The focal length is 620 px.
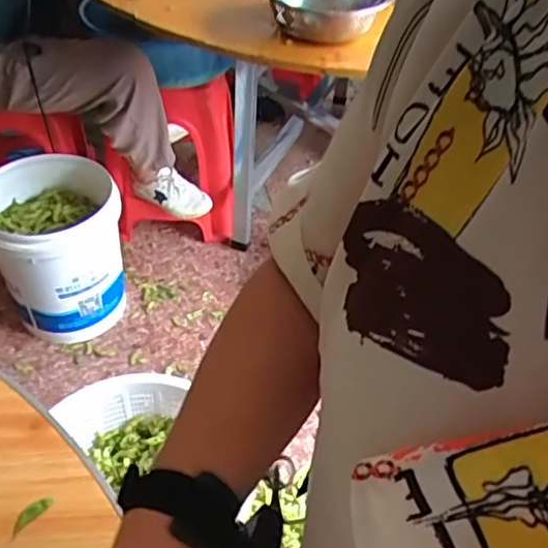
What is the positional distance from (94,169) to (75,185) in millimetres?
62

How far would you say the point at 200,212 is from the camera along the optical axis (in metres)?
1.71

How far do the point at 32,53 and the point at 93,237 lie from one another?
1.336ft

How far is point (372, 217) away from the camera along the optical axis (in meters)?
0.26

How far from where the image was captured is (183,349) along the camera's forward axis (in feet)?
5.09

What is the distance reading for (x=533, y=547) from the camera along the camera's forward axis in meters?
0.18

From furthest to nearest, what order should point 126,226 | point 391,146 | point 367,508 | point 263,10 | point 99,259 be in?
point 126,226 → point 99,259 → point 263,10 → point 391,146 → point 367,508

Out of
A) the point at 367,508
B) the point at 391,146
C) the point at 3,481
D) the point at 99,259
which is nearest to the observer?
the point at 367,508

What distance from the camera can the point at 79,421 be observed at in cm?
119.7

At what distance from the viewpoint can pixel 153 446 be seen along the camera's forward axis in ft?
3.93

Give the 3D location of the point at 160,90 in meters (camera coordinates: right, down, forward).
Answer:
(-0.267, -0.432, 1.441)

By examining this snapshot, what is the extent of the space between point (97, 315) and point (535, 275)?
57.46 inches

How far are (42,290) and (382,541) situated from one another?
130.4 cm

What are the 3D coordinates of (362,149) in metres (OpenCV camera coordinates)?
(0.044, -0.062, 0.303)

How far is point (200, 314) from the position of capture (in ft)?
5.38

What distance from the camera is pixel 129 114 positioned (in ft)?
4.55

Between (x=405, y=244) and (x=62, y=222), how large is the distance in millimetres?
1313

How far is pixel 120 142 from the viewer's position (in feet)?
4.87

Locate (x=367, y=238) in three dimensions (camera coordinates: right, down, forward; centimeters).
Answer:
(3.9, -1.5, 25.9)

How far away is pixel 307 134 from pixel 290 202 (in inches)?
10.75

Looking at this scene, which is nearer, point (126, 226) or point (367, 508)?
point (367, 508)

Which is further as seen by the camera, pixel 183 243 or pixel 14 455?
pixel 183 243

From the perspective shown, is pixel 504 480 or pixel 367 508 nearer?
pixel 504 480
